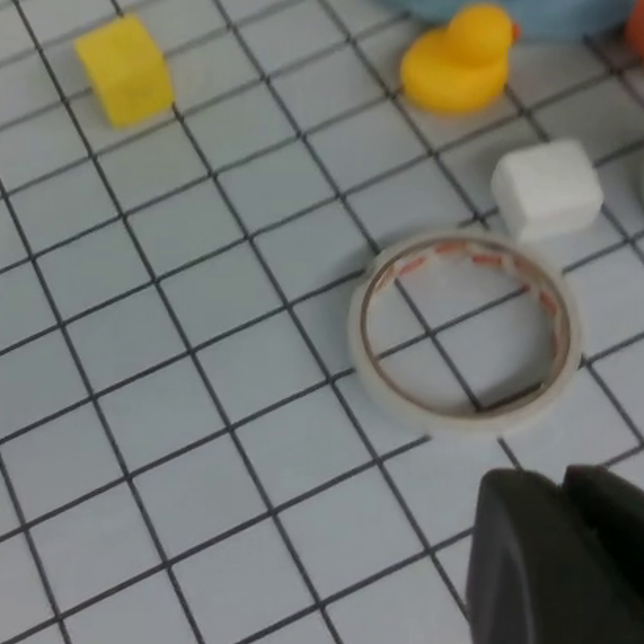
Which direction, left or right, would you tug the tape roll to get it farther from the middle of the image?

right

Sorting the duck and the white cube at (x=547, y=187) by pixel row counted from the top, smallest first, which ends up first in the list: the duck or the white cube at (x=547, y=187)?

the duck

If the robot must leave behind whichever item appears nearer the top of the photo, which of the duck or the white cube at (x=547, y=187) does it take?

the white cube

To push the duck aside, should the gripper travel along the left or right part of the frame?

right

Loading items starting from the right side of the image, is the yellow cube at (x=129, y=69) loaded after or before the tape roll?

after

